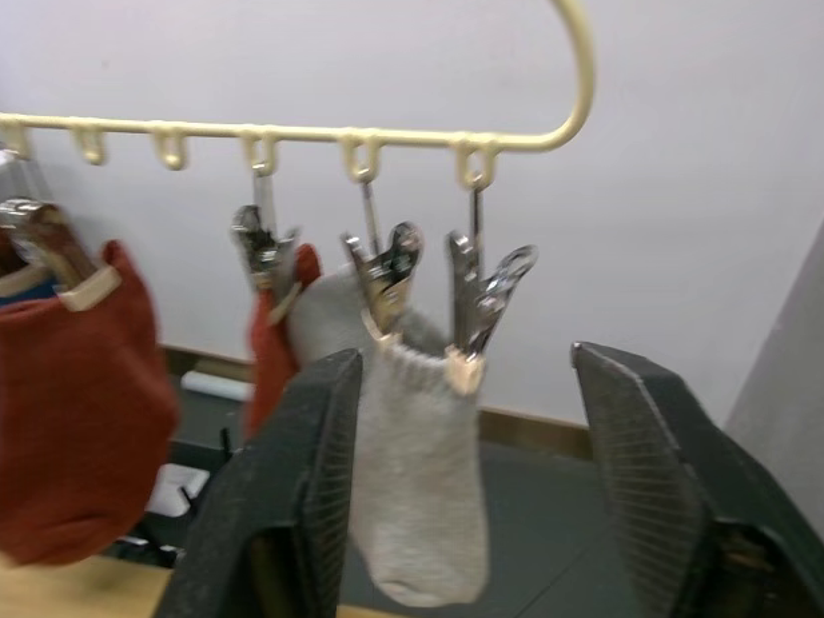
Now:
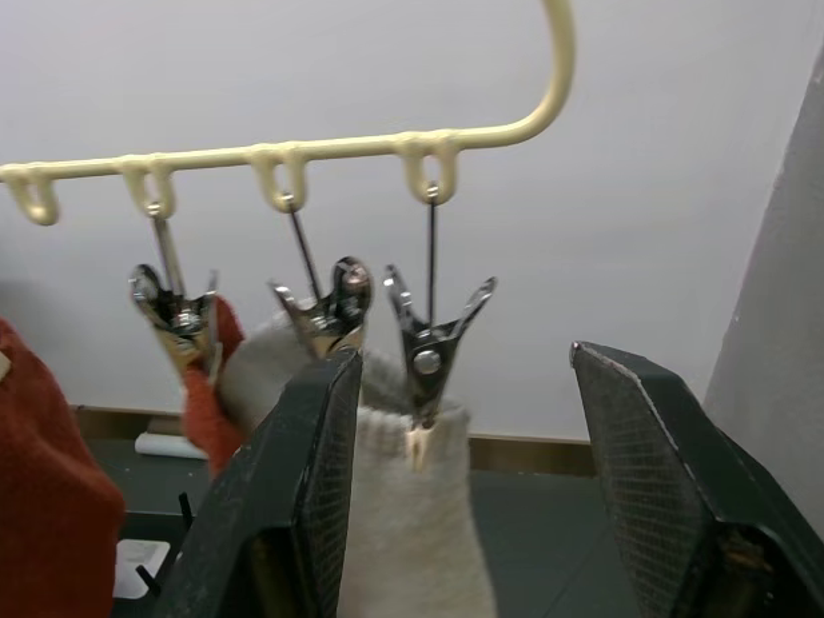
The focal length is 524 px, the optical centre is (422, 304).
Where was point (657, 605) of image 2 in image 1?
on the gripper
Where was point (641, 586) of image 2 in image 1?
on the gripper
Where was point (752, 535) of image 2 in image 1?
on the gripper
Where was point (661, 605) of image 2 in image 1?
on the gripper
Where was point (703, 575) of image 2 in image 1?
on the gripper
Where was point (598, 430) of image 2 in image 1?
on the gripper
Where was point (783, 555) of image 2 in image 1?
on the gripper
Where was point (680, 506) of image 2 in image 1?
on the gripper
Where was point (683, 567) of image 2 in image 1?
on the gripper
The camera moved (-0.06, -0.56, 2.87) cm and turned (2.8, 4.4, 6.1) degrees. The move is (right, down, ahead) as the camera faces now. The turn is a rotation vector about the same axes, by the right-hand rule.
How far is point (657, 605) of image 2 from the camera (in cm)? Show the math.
In image 1: it moves with the camera, so can't triangulate
Estimated depth: about 7.2 cm
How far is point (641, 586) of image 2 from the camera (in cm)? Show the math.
In image 1: it moves with the camera, so can't triangulate
Estimated depth: about 7.7 cm
